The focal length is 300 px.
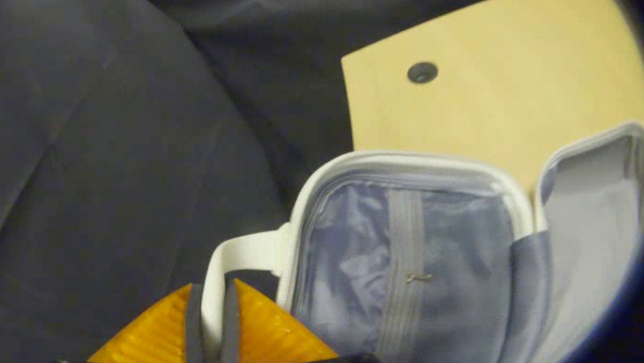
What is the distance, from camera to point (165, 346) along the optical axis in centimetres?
7.1

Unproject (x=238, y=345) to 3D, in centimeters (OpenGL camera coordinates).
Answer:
(-2.1, -6.0, -8.0)

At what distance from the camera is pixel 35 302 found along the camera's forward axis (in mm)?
272

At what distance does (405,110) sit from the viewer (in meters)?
0.504

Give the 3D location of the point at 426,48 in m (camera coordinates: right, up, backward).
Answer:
(0.236, 0.285, -0.528)

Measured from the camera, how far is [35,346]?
9.57 inches

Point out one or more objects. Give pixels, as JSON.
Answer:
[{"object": "white suitcase", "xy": [436, 164]}, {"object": "white handle", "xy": [237, 258]}, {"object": "wooden table", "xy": [512, 67]}]

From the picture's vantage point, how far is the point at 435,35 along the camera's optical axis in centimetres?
52.3

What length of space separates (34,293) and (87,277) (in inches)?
4.33

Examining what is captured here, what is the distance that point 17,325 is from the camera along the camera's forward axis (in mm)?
227

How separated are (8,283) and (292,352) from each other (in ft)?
1.598

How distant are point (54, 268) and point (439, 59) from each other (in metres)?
0.804

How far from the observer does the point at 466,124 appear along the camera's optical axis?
423 millimetres

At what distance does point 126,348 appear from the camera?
64 mm
